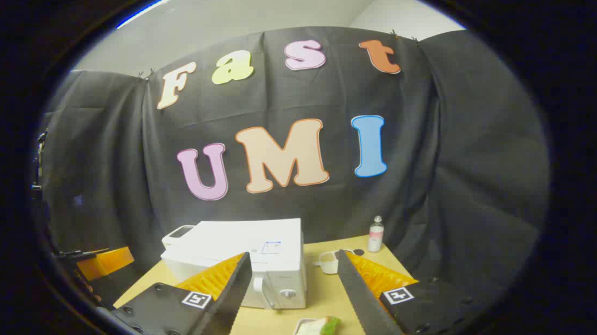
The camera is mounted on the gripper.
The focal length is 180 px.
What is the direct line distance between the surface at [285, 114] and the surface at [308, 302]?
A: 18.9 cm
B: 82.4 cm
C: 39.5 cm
B

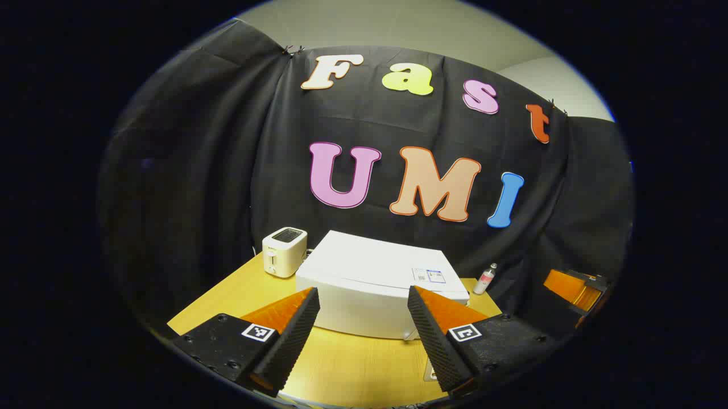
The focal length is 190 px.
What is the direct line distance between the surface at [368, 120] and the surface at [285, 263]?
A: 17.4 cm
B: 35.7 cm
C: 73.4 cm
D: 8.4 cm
C

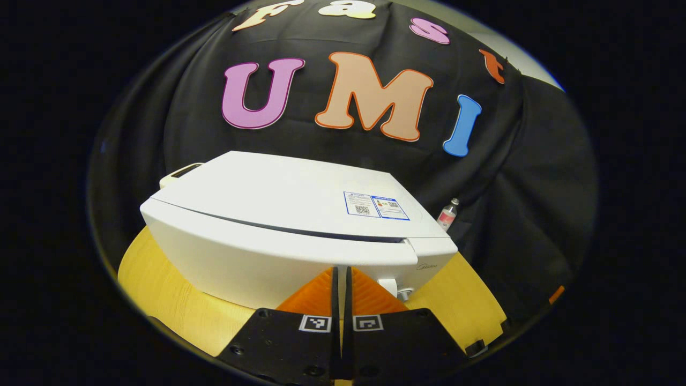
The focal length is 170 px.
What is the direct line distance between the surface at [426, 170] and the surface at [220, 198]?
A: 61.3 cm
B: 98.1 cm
A

